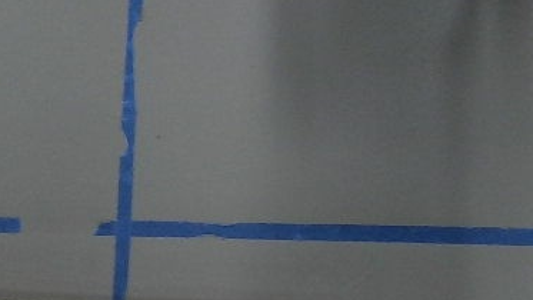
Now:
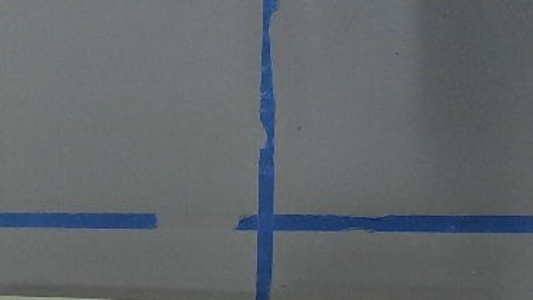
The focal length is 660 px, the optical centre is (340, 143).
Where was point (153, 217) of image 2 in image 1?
[17, 222]
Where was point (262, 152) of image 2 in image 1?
[122, 159]
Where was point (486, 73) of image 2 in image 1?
[335, 87]
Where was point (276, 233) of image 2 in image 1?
[133, 239]
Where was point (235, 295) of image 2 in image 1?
[91, 298]
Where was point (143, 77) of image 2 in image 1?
[11, 84]
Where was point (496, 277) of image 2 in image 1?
[337, 284]
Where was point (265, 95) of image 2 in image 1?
[127, 104]
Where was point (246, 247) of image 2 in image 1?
[104, 252]
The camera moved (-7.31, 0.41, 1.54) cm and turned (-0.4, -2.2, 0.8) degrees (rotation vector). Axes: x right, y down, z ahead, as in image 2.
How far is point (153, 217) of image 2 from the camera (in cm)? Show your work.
Match in image 1: (17, 222)
Lens distortion: small
With the camera's turn undone = (17, 222) rotated by (0.4, 2.2, -0.8) degrees = (49, 220)
Shift in x = 49 - 153 = -104 px
Pixels from centre = 49 - 340 = -291 px
Depth = (focal length · move right - pixels from centre · move ahead) / shift = (660 · (-7.31) - (-291) · 1.54) / (-104) = (-4824.6 - (-448.14)) / (-104) = -4376.46 / (-104) = 42.1 cm
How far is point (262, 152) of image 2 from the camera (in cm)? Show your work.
Match in image 1: (122, 159)
Lens distortion: small
With the camera's turn undone = (122, 159) rotated by (0.4, 2.2, -0.8) degrees = (150, 157)
Shift in x = 150 - 262 = -112 px
Pixels from centre = 150 - 340 = -190 px
Depth = (focal length · move right - pixels from centre · move ahead) / shift = (660 · (-7.31) - (-190) · 1.54) / (-112) = (-4824.6 - (-292.6)) / (-112) = -4532 / (-112) = 40.5 cm
